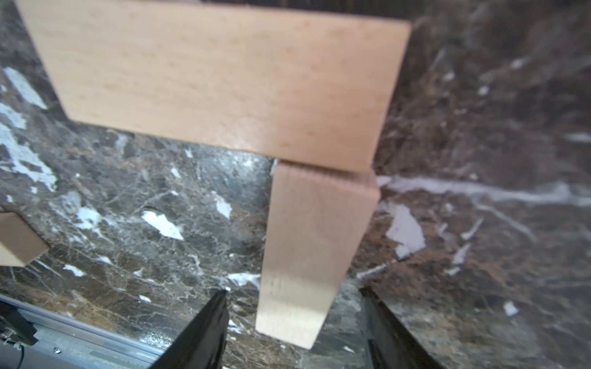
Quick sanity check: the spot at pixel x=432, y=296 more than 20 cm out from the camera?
No
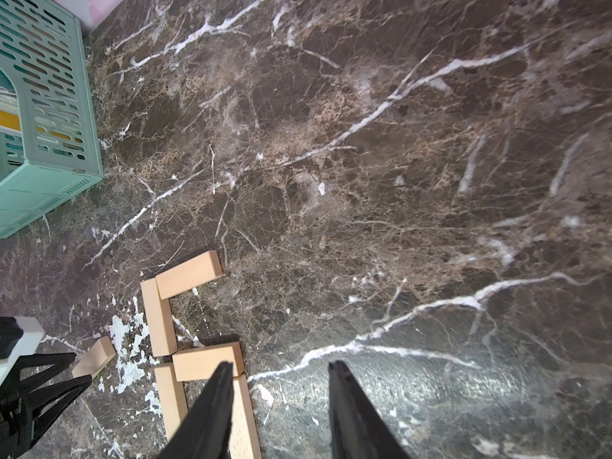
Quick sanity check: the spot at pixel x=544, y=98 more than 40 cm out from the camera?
No
